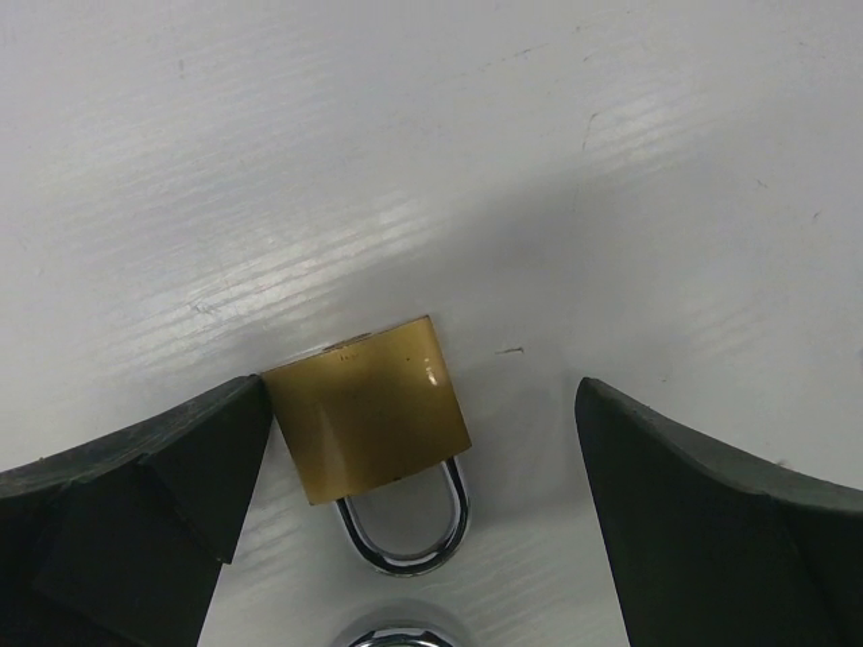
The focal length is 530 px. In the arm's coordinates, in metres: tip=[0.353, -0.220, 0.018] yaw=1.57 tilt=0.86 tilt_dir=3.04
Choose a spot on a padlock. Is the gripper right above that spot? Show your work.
Padlock: at (367, 426)
Where the gripper would land: (421, 385)
Error right in the image ≈ -0.016 m
Error up in the image ≈ -0.011 m
Image right, in the arm's axes = (cos(yaw), sin(yaw)) = (cos(1.57), sin(1.57)) = (0.001, 1.000)
Image up, in the arm's axes = (-sin(yaw), cos(yaw)) = (-1.000, 0.001)
Move = error right × image right + error up × image up = -0.016 × (0.001, 1.000) + (-0.011) × (-1.000, 0.001) = (0.011, -0.016) m
New position = tip + move = (0.353, -0.220) + (0.011, -0.016) = (0.364, -0.236) m
Distance to move = √(0.011² + (-0.016)²) = 0.019 m
Lined up (within 0.02 m)? 0.019 < 0.02, so yes
